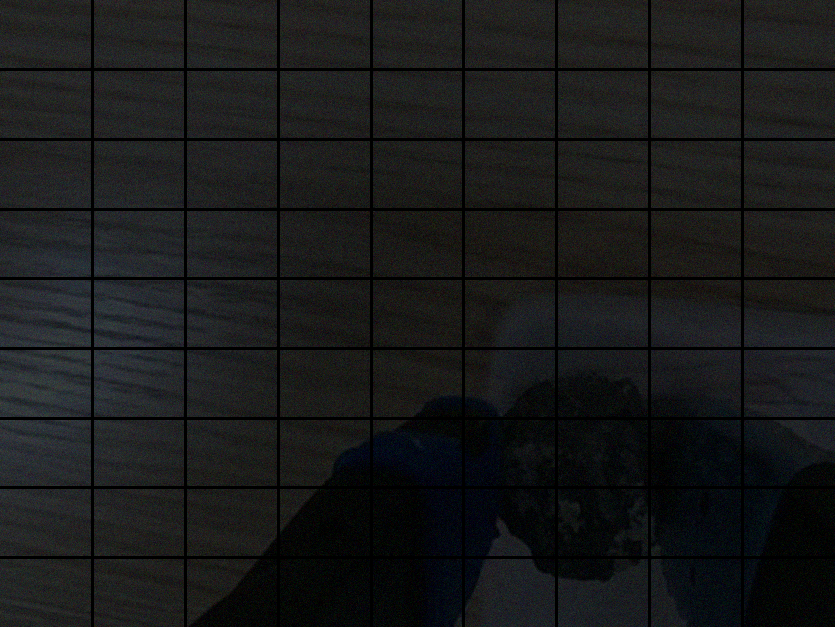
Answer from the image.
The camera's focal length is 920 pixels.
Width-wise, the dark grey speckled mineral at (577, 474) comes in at 2.2 centimetres.
